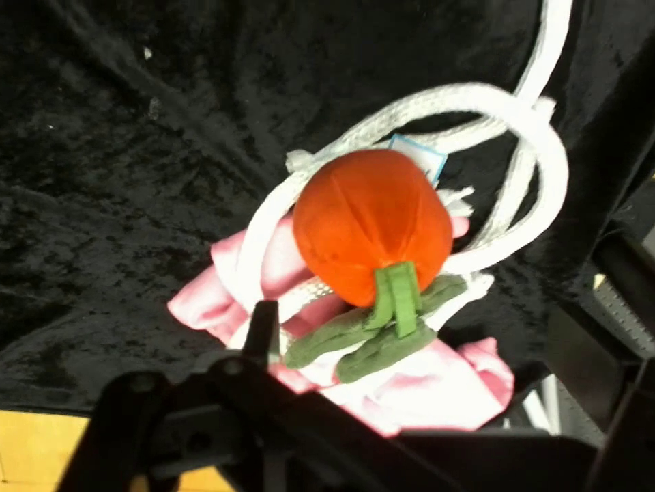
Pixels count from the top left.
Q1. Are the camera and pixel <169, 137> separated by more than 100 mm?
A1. Yes

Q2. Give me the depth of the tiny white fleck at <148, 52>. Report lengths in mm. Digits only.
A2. 258

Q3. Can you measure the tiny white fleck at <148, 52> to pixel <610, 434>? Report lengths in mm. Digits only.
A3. 258

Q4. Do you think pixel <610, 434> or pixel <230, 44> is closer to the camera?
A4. pixel <610, 434>

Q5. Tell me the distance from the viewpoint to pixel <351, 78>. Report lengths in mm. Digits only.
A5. 273

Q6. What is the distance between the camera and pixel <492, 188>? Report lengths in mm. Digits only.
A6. 319

